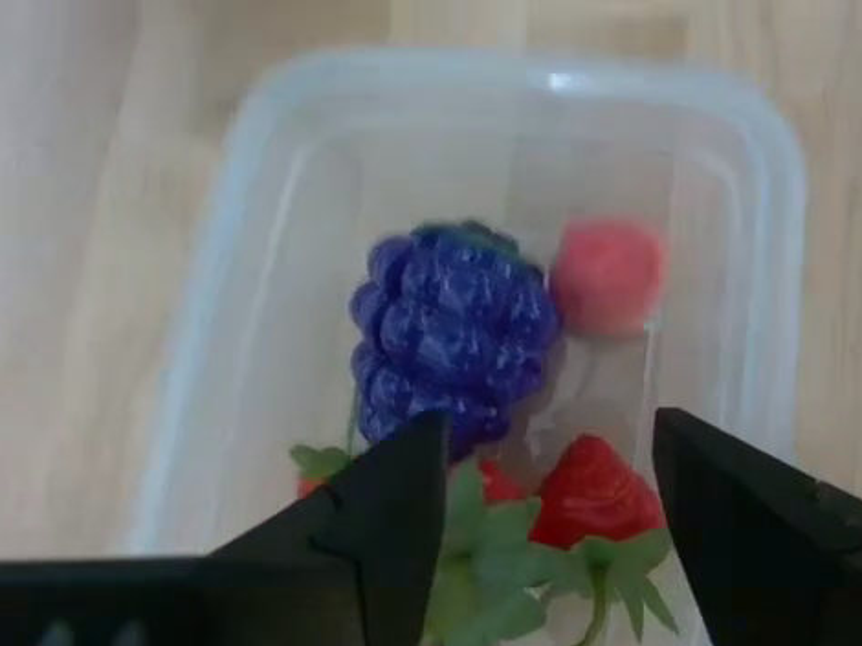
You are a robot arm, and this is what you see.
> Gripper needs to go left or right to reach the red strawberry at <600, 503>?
right
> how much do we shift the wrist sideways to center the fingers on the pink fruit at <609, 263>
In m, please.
0.015 m to the right
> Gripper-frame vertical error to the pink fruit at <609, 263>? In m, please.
0.024 m up
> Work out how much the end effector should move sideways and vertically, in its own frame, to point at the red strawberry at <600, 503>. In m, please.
0.011 m to the right / 0.022 m down
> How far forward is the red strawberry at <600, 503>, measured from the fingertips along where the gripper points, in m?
0.011 m
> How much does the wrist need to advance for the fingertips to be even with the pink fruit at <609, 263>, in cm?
4.0 cm
